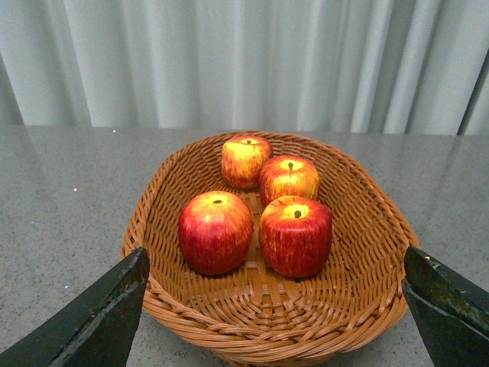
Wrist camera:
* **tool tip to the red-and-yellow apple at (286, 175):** 22.7 cm
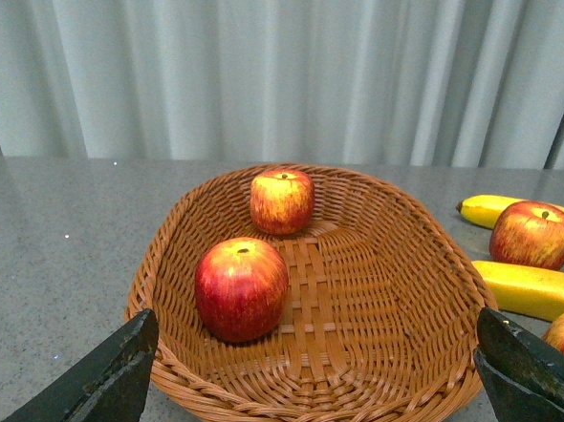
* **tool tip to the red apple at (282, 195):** 28.2 cm
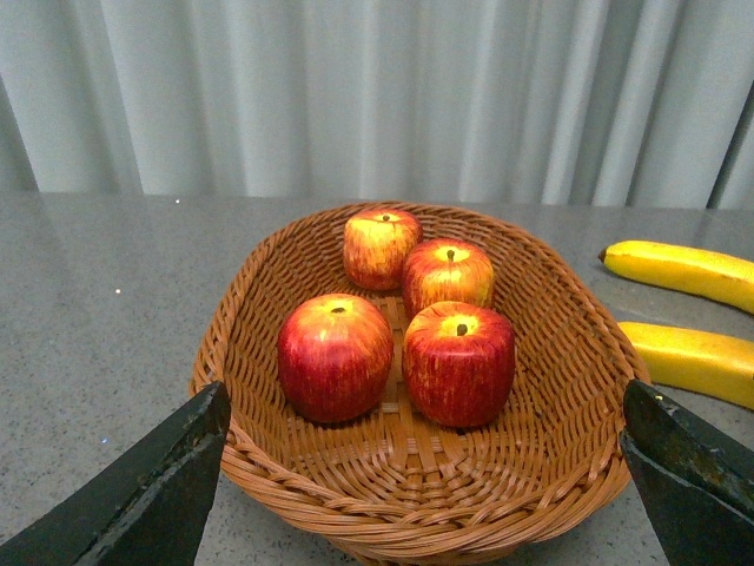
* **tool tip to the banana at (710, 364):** 30.4 cm
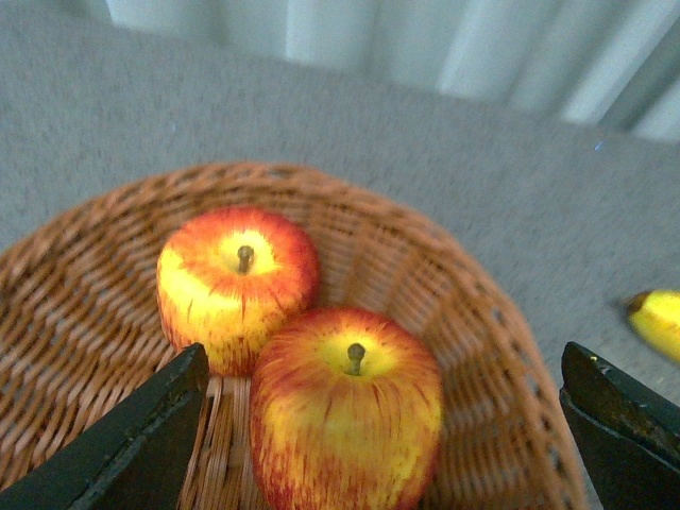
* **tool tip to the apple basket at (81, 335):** 15.5 cm
